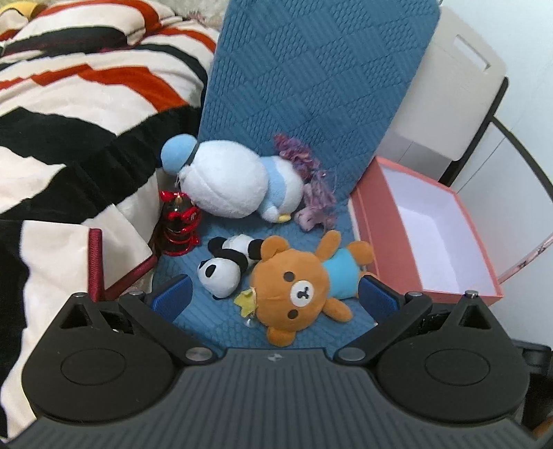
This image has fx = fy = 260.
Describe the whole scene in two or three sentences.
Several soft toys, including a brown bear, a black-and-white panda and a large white and blue plush, lie on a blue textured surface with a shiny red object and a pink box nearby. A striped fabric in white, black and orange is bunched up on the left, and a white panel or chair-like object stands at the upper right. Dark gripper parts with blue tips reach in from the bottom of the view.

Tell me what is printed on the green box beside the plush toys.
The box beside the plush toys is pink, not green, and no print is visible on it.

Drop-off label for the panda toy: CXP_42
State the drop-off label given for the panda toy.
CXP_42

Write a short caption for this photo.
Gripper facing plush toys on blue fabric

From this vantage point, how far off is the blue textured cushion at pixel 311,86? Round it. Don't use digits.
Forty-one centimetres

